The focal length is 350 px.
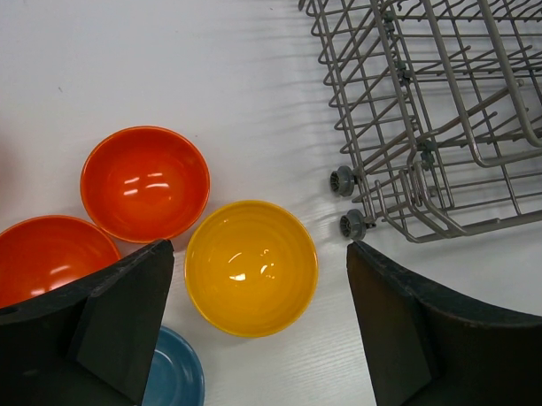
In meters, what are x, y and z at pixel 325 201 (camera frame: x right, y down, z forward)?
(0.063, -0.002, 0.401)

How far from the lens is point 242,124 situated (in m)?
0.40

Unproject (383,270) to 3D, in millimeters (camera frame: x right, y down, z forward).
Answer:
(34, 20, 104)

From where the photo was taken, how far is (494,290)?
42.2 centimetres

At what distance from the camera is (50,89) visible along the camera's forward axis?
36.4cm

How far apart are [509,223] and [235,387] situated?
0.931 ft

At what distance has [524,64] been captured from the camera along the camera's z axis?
0.50 m

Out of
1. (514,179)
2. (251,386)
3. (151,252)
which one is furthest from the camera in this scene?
(514,179)

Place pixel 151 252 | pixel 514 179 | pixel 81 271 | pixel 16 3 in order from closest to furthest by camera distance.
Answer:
pixel 151 252 < pixel 81 271 < pixel 16 3 < pixel 514 179

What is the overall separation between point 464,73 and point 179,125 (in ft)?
1.25

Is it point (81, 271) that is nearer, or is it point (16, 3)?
point (81, 271)

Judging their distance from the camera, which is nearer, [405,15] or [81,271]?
[81,271]

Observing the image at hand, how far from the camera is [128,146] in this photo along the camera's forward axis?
325 mm

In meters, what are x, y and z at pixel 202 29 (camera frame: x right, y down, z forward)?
(-0.084, -0.211, 0.423)

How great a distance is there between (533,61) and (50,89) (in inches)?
25.61

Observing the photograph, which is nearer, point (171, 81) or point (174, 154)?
point (174, 154)

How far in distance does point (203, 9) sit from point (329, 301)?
381 millimetres

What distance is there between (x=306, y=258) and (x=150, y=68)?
0.28 m

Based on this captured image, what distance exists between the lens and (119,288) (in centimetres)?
9.6

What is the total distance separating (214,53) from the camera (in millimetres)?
418

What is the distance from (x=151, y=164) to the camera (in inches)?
13.31

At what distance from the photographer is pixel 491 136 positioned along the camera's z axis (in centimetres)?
44.2

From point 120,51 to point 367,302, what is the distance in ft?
1.31
